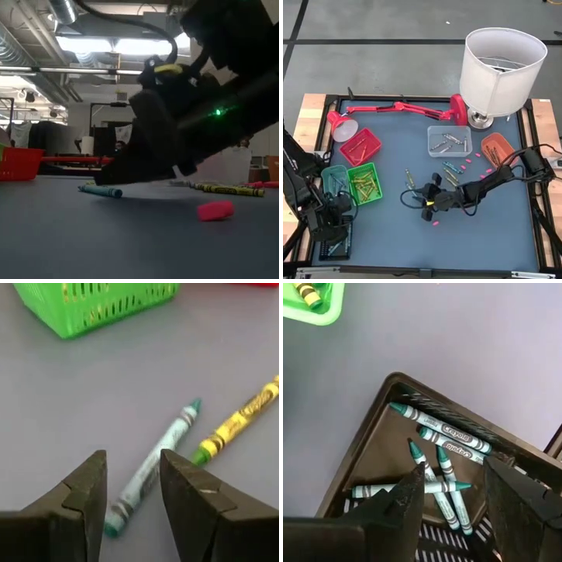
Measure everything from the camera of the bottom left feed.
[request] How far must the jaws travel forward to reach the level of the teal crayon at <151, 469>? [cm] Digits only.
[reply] 1.2
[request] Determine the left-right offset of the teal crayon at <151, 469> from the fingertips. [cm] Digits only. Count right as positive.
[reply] +0.9
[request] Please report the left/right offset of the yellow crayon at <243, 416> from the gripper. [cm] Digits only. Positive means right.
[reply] +6.1
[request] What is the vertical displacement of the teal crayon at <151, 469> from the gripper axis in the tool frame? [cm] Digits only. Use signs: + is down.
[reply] +1.0
